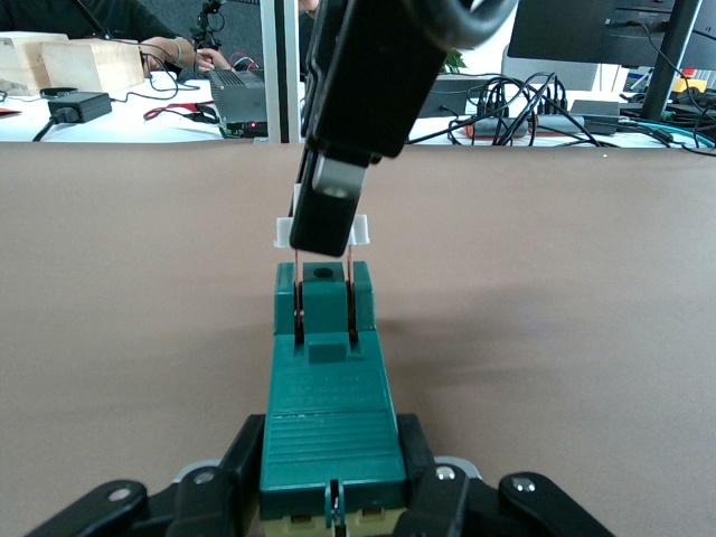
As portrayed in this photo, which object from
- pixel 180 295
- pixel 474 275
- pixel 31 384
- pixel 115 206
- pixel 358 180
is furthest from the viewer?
pixel 115 206

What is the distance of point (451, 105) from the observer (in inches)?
32.13

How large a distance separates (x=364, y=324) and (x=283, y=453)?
63mm

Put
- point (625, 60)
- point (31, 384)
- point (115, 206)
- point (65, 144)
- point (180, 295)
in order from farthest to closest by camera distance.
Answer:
point (625, 60) > point (65, 144) > point (115, 206) > point (180, 295) > point (31, 384)

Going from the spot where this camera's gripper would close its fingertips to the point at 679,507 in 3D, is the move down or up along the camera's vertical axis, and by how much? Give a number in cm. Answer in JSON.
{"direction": "down", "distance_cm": 1.8}

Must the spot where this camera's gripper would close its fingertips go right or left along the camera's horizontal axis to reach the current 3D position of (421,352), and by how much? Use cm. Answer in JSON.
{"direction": "right", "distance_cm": 4.0}

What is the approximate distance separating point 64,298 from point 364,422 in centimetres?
20.1

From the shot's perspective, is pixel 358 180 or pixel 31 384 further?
pixel 31 384

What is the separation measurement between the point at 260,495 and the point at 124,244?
0.795ft

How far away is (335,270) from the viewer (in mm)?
187

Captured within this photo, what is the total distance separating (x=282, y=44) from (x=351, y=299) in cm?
40.4

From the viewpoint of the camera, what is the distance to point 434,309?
0.812 feet

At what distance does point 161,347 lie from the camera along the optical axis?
0.209 m

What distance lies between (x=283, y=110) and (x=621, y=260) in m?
0.387

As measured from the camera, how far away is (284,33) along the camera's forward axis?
46.8cm

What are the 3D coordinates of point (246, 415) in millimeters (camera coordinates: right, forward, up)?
(-47, 176, -58)

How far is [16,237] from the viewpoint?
11.91 inches

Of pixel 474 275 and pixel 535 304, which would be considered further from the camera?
pixel 474 275

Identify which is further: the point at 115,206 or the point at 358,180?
the point at 115,206

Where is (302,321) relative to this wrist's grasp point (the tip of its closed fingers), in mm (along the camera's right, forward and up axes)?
(-13, 10, 43)

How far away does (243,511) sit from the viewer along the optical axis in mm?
125

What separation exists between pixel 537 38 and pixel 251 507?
886 mm

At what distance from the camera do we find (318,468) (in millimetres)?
122

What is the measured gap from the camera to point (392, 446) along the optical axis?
12.9 cm

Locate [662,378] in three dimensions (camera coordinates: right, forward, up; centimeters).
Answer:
(14.3, 20.4, -5.0)

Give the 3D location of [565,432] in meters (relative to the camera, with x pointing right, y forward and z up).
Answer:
(0.083, 0.174, -0.064)

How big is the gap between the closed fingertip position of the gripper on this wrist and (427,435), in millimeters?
37
